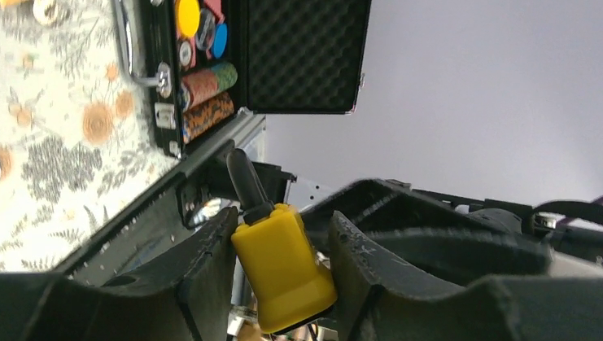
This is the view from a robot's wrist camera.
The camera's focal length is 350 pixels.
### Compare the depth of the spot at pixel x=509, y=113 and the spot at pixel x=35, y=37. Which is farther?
As for the spot at pixel x=509, y=113 and the spot at pixel x=35, y=37, the farther away is the spot at pixel x=509, y=113.

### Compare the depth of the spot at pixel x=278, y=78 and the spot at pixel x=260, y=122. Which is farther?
As for the spot at pixel x=278, y=78 and the spot at pixel x=260, y=122, the farther away is the spot at pixel x=260, y=122.

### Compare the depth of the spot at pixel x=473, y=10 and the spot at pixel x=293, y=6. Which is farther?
As for the spot at pixel x=473, y=10 and the spot at pixel x=293, y=6, the farther away is the spot at pixel x=473, y=10.

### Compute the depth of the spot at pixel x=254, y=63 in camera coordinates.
The z-distance from the camera to the spot at pixel x=254, y=63 is 0.597 meters.

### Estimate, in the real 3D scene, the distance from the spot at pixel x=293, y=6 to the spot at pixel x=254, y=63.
The spot at pixel x=293, y=6 and the spot at pixel x=254, y=63 sit about 0.110 meters from each other.

